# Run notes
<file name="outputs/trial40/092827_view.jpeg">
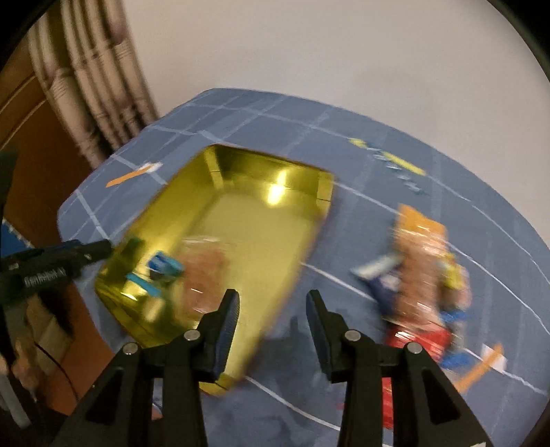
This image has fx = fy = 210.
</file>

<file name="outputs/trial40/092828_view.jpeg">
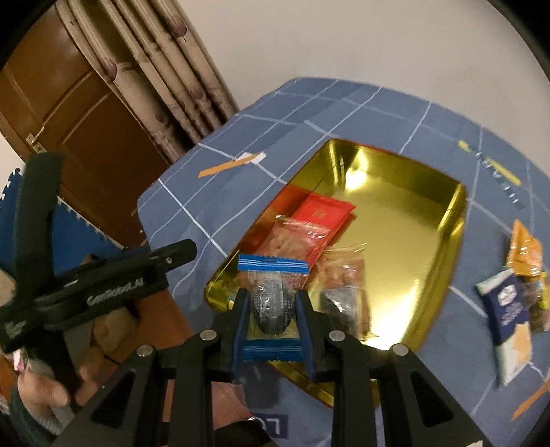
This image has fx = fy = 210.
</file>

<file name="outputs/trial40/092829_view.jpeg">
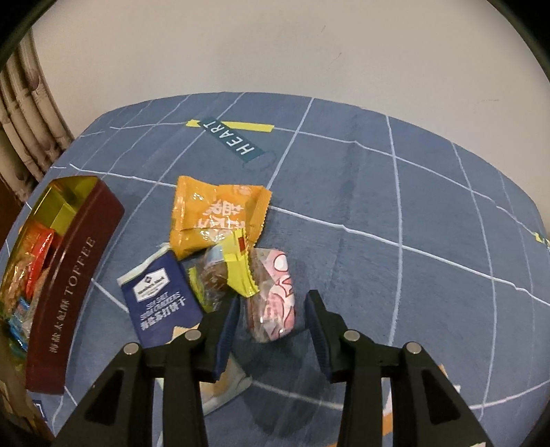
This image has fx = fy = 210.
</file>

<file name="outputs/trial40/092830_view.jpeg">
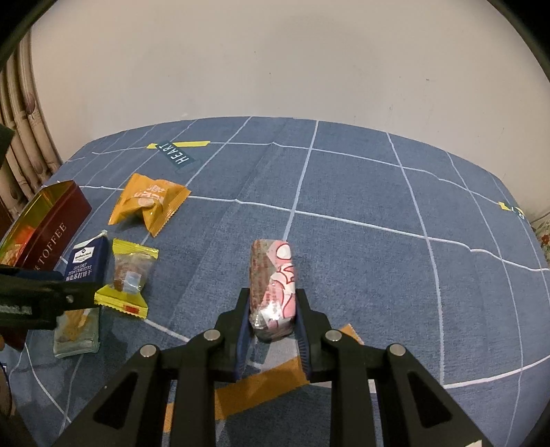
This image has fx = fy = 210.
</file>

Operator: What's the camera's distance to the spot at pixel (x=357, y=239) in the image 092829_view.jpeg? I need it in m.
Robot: 0.156 m
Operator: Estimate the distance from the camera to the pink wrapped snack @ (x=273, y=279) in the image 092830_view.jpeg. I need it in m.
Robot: 0.102 m
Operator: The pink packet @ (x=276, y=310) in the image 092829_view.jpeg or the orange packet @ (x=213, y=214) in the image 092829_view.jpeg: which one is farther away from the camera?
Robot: the orange packet
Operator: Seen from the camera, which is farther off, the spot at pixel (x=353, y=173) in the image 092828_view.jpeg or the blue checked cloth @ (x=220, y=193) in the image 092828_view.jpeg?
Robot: the blue checked cloth @ (x=220, y=193) in the image 092828_view.jpeg
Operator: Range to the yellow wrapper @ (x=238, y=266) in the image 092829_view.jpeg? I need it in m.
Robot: 0.109 m
